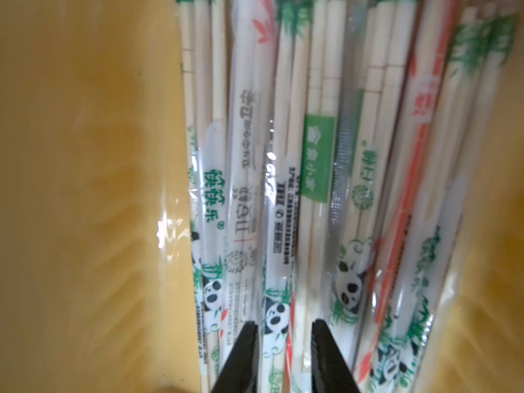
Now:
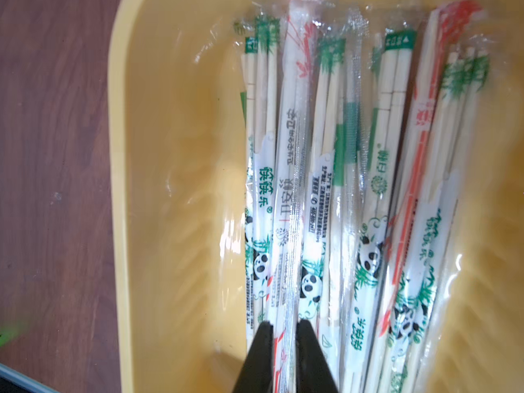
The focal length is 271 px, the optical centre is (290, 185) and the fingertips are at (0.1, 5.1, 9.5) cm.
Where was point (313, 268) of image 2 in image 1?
[280, 296]
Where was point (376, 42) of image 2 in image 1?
out of view
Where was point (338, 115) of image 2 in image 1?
[308, 99]
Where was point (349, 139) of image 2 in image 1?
[324, 134]
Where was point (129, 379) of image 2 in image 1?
out of view
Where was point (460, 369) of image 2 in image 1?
out of view
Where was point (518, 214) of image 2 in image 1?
out of view
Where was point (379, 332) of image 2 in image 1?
[358, 377]
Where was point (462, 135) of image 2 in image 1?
[473, 128]
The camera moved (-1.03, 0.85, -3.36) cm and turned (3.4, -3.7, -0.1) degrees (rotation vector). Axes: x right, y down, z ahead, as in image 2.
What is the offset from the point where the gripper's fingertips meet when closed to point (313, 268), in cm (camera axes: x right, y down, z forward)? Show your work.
Match in image 1: (280, 296)
Lens distortion: small
With the camera's turn undone = (280, 296) rotated by (-3.4, 3.7, 0.1) degrees = (297, 315)
Shift in y = 315 − 268 = 47 px
Pixels from centre = 315 − 185 = 130 px
Depth = (focal length × move down − pixels from centre × move ahead) / shift = (271 × 0.85 − 130 × (-3.36)) / 47 = (230.35 − (-436.8)) / 47 = 667.15 / 47 = 14.2 cm
Right of the camera ≈ 1.2 cm
Down from the camera ≈ 4.1 cm
Offset = (right, down, depth) − fingertips = (1.2, 4.1, 14.2) − (0.1, 5.1, 9.5) = (1.1, -1.0, 4.7) cm
Is that point where the fingertips would close? no
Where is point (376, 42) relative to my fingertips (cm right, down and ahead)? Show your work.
Match in image 1: out of view, so can't triangulate
Depth by eye ≈ 11.3 cm
Right of the camera ≈ 3.6 cm
Down from the camera ≈ -5.5 cm
Offset = (right, down, depth) − fingertips = (3.6, -5.5, 11.3) − (0.1, 5.1, 9.5) = (3.5, -10.6, 1.8) cm
Is that point where the fingertips would close? no
